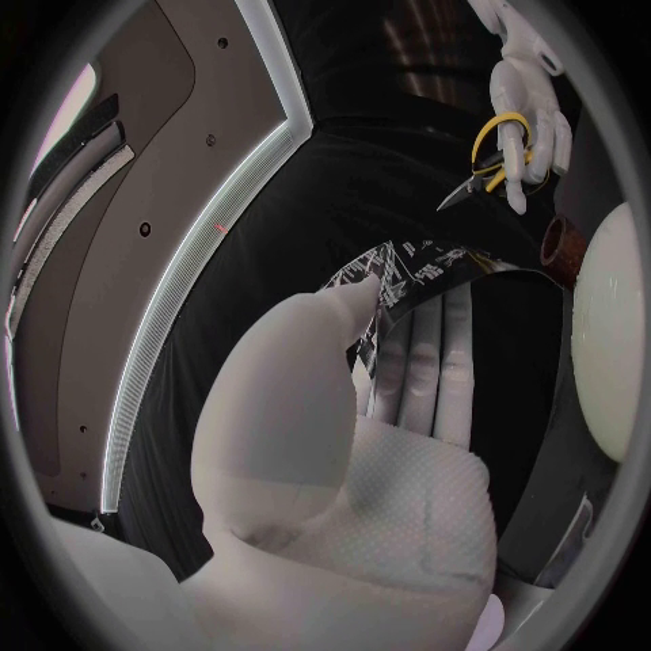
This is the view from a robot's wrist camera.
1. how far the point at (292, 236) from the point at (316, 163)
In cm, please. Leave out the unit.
50.3
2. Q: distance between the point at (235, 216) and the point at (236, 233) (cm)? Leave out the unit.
14.5
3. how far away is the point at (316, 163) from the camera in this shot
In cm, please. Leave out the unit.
100.7
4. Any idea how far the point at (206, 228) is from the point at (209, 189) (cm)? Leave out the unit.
20.6
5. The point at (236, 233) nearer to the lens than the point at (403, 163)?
nope
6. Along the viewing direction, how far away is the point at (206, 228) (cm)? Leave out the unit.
99.7
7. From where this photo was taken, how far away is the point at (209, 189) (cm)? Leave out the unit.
91.0
